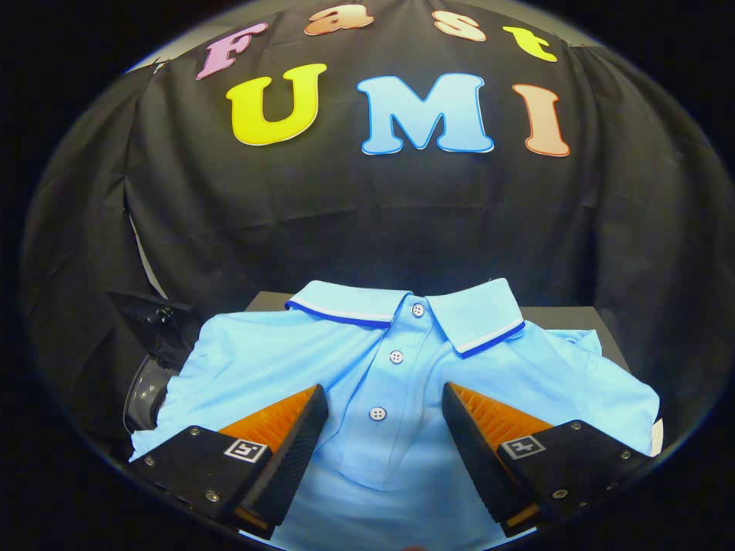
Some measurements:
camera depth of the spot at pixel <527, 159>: 0.524m
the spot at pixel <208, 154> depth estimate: 0.589m
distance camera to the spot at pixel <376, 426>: 0.110m
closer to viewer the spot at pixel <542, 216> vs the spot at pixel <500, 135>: the spot at pixel <500, 135>
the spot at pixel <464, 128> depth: 0.522m
